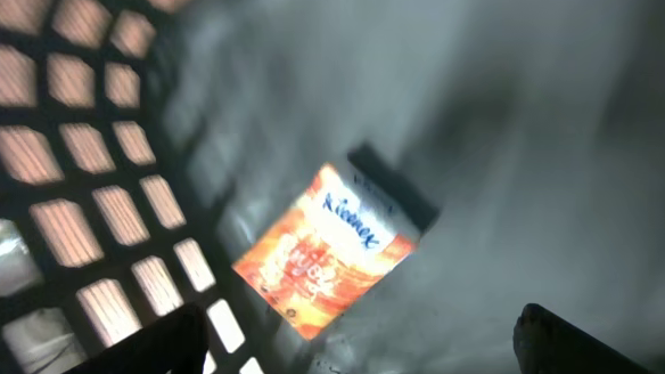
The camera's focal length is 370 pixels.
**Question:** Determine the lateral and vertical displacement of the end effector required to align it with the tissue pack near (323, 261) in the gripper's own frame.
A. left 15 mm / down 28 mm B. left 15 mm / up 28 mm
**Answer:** A

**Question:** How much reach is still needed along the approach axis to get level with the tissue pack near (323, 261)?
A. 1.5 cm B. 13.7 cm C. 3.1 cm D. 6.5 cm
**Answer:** D

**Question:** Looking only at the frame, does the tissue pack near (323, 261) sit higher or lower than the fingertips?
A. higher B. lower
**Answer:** A

